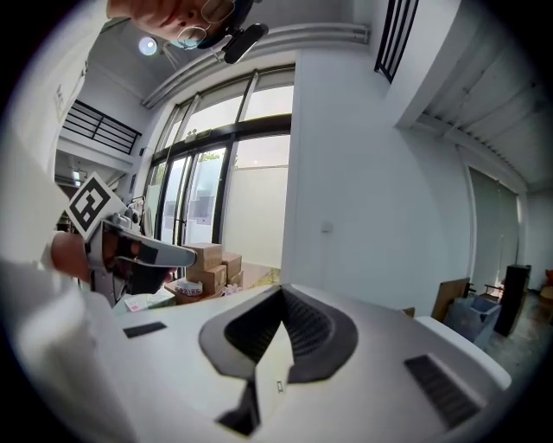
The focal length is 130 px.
**Question:** Would you say the point at (345, 175) or the point at (276, 210) is farther from the camera?
**Answer:** The point at (276, 210).

**Question:** What's the depth of the point at (232, 143) in this frame? Measure in feet.
**Answer:** 5.7 feet.

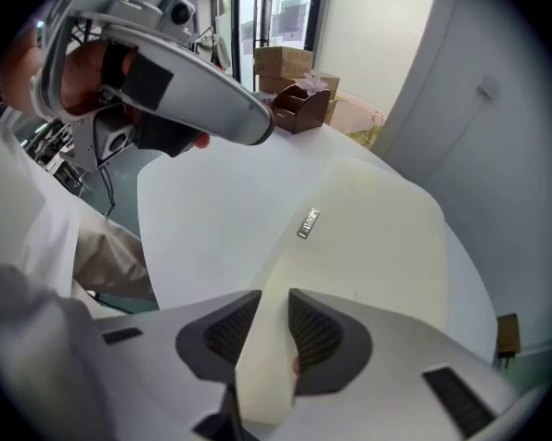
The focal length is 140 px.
**Question:** Would you say the point at (224, 252) or the point at (314, 150) is farther from the camera?
**Answer:** The point at (314, 150).

**Question:** What's the depth of the point at (255, 272) in this frame? Measure in feet.
**Answer:** 0.6 feet.

